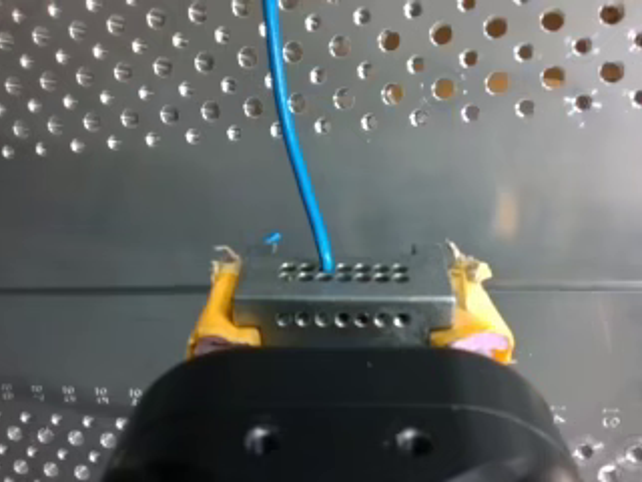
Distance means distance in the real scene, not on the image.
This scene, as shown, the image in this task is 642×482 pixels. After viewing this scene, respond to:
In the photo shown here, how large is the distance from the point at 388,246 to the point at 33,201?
0.580 ft

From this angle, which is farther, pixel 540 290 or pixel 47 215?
pixel 47 215

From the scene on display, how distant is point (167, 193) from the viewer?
27.8 centimetres

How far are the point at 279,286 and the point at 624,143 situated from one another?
162 mm

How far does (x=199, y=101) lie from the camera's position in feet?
0.865

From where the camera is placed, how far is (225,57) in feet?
0.841

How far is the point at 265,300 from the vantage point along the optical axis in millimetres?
116

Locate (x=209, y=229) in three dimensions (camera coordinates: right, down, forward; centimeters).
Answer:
(-5.1, -0.5, 27.5)

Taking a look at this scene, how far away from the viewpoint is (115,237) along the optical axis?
0.290 meters

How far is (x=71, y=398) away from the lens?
12.50 inches

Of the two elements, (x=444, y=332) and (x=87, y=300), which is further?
(x=87, y=300)

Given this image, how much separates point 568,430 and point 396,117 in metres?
0.147

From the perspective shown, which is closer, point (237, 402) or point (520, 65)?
point (237, 402)

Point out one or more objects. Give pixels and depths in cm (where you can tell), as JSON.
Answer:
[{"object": "grey connector", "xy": [340, 296], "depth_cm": 11.5}, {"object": "table", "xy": [568, 219], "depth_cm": 22.9}, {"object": "blue cable", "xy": [295, 141]}]

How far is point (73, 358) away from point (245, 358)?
25.6cm

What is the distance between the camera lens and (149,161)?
277 millimetres

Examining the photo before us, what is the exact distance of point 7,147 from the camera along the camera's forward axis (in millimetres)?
300

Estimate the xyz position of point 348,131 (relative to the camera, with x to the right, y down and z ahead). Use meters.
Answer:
(0.011, -0.045, 0.247)
